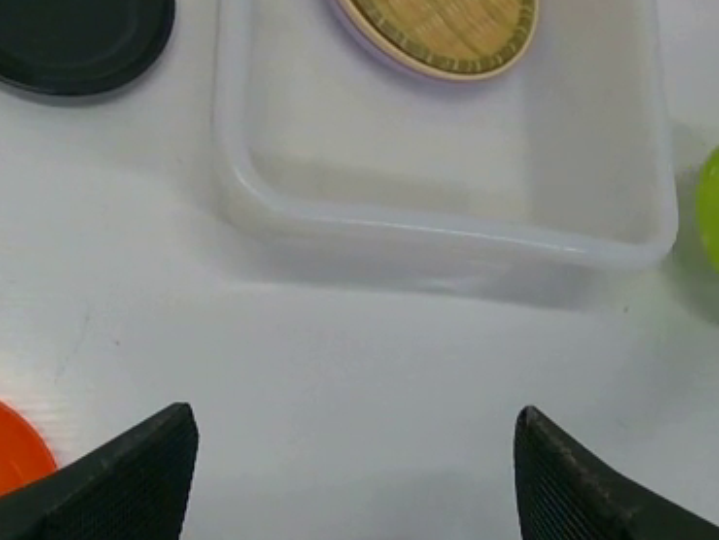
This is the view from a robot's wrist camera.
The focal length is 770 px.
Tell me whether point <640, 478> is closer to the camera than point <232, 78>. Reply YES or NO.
NO
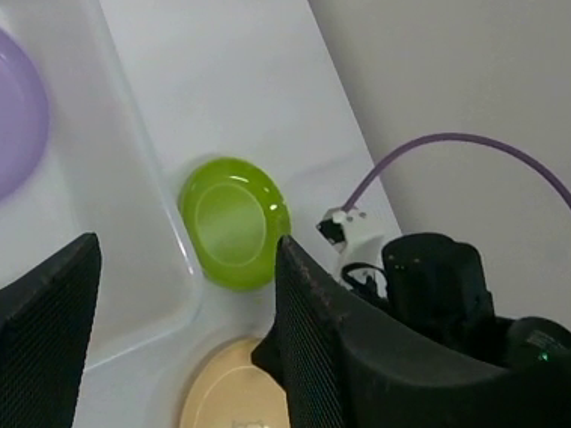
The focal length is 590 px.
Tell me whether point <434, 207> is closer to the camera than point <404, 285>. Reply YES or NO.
NO
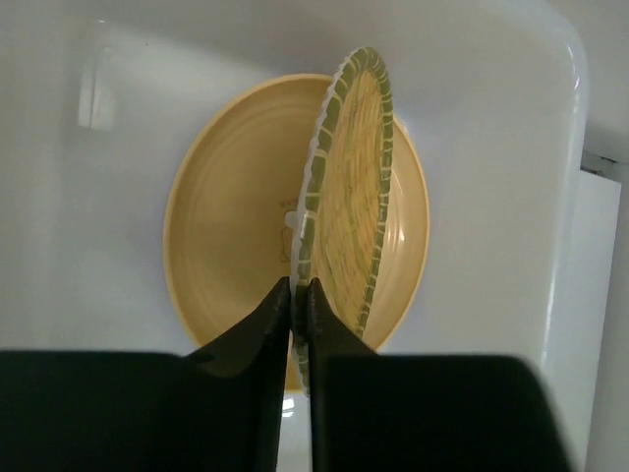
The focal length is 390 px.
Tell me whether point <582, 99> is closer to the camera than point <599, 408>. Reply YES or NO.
YES
